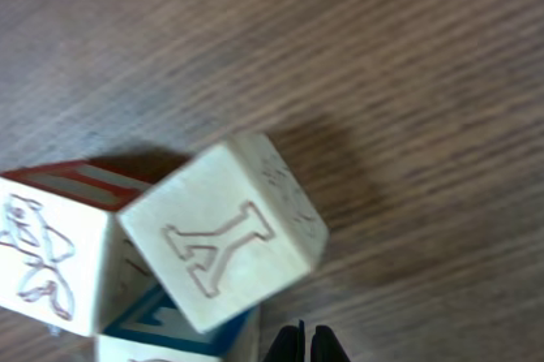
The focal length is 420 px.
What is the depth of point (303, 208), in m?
0.094
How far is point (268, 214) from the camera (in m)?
0.080
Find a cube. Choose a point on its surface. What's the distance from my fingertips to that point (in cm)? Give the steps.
Where the fingertips would meet: at (305, 345), depth: about 9.5 cm
Cube: at (225, 225), depth: about 8.2 cm
Forward = object depth - fingertip depth = 8.2 - 9.5 = -1.3 cm
Right of the fingertips: about -1.6 cm
Down from the fingertips: about -2.8 cm
Straight-line distance = sqrt(forward^2 + right^2 + down^2) = sqrt((-1.3)^2 + (-1.6)^2 + (-2.8)^2) = 3.5 cm
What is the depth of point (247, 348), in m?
0.103
